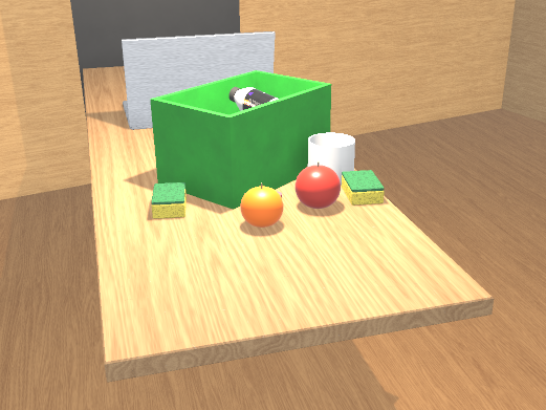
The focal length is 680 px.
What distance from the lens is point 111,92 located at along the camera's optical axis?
79.08 inches

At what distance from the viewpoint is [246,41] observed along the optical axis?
1622 mm

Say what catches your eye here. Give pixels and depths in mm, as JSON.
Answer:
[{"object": "mug", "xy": [332, 154], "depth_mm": 1298}, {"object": "sponge", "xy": [169, 200], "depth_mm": 1190}]

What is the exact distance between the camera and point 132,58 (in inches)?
61.92

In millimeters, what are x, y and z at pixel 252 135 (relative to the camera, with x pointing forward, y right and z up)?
(1222, -37, 123)

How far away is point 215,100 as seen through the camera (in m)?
1.40

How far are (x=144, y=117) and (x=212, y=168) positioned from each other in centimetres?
49.9

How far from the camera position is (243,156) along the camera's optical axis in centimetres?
121.8

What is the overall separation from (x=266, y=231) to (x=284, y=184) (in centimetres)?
20.7

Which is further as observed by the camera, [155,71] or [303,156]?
[155,71]

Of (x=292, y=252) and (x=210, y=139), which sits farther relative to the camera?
(x=210, y=139)

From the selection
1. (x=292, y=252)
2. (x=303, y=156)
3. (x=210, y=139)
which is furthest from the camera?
(x=303, y=156)

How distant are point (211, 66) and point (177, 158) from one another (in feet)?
1.40

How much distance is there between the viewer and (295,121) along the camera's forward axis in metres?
1.31

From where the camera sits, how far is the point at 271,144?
1.27 metres

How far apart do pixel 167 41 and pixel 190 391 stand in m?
1.16

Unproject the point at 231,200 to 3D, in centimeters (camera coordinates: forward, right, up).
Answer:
(122.9, -7.5, 0.8)

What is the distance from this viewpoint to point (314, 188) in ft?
3.89
